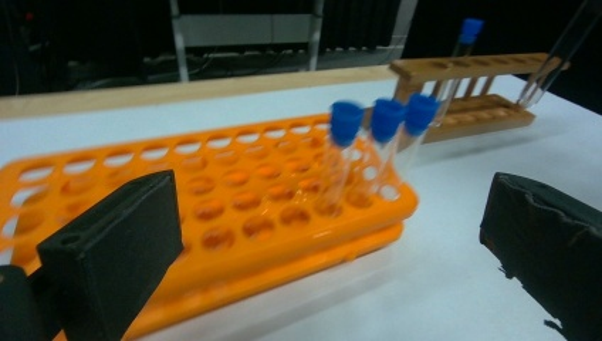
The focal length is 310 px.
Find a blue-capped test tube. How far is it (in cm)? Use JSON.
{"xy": [345, 111], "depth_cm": 14.6}
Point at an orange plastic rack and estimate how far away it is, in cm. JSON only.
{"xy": [260, 240], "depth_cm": 16.6}
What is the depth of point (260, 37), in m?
1.71
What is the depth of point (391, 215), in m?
0.20
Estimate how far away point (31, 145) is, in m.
0.28
